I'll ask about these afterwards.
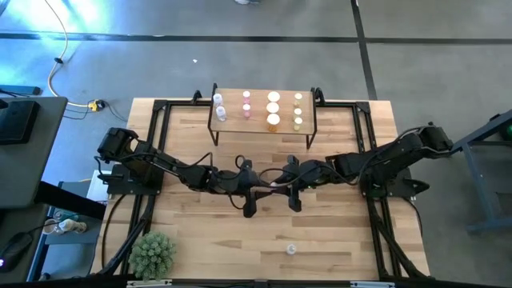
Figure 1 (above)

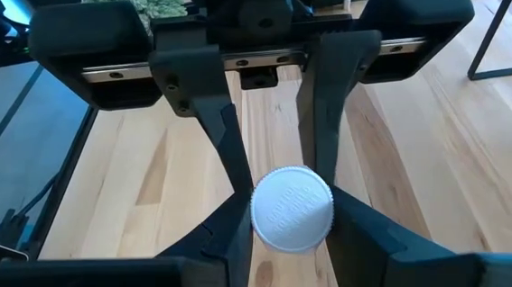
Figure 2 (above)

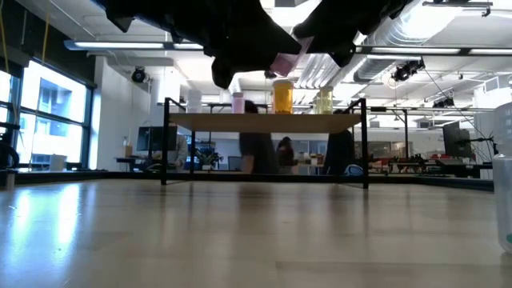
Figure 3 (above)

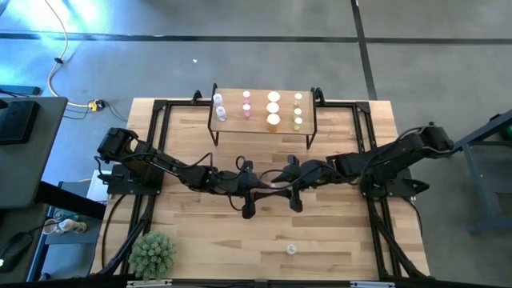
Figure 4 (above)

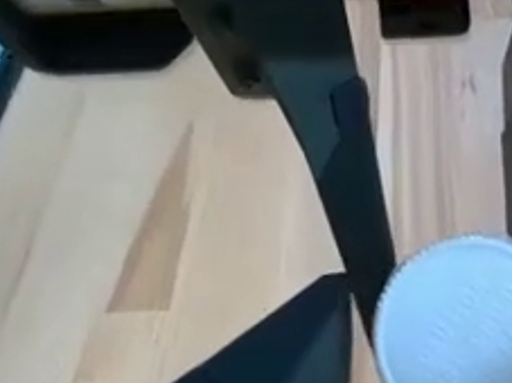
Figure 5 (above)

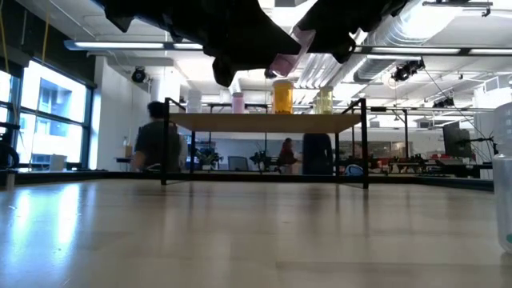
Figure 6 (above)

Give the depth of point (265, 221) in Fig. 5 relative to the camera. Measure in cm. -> Approx. 36.6 centimetres
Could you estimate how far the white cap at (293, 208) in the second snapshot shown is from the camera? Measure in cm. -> Approx. 9.1 centimetres
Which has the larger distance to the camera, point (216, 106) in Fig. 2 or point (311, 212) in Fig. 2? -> Point (216, 106) in Fig. 2
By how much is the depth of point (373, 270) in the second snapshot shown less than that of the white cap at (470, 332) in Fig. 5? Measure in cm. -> 2.9 centimetres
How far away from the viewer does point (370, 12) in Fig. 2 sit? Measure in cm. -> Approx. 13.8 centimetres
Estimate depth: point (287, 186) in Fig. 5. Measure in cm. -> Approx. 37.5 centimetres
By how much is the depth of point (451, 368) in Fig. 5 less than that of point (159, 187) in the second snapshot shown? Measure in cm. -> 25.5 centimetres
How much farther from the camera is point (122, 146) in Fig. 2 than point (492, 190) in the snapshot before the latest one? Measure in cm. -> 6.6 centimetres
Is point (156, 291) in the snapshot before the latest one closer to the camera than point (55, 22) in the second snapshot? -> No
